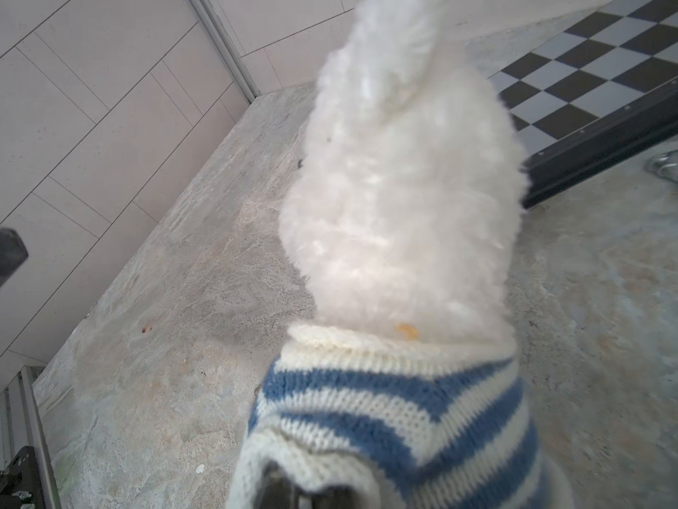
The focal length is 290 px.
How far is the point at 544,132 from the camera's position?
9.76 inches

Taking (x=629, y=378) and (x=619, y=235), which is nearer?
(x=629, y=378)

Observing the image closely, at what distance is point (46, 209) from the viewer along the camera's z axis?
0.449 meters

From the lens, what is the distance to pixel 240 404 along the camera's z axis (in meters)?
0.250

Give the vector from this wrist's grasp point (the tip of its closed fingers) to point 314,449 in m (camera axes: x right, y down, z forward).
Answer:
(0.009, -0.014, -0.025)

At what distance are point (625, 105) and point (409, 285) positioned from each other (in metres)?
0.243

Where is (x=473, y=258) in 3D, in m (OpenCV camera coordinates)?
(0.046, 0.002, 0.108)

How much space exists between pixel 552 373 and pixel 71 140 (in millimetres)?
724

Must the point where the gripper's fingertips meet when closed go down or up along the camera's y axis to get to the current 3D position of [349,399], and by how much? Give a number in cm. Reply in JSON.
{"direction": "up", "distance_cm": 2.2}

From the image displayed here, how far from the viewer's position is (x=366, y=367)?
7.7cm

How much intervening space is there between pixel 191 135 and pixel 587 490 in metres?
0.764

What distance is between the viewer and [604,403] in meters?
0.176

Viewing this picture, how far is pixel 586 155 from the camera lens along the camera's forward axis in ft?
0.792

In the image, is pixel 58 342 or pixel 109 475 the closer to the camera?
pixel 109 475

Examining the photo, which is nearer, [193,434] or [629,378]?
[629,378]

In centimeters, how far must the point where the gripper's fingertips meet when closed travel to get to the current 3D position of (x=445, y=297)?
6.6

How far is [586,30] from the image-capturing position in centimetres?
29.5

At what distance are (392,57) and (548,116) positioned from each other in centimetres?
22.5

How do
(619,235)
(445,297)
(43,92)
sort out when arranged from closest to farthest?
(445,297)
(619,235)
(43,92)

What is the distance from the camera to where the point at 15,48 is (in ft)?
1.322

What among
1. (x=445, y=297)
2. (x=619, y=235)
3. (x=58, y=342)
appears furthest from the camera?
(x=58, y=342)

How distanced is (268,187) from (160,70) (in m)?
0.388

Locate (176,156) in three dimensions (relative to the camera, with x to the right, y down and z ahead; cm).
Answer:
(-37.1, -20.8, 61.6)

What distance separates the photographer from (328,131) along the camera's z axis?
0.372ft

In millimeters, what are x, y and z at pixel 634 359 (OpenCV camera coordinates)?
(163, 56, 183)

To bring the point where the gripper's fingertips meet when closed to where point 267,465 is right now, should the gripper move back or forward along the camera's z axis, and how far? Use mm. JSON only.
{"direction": "back", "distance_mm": 23}
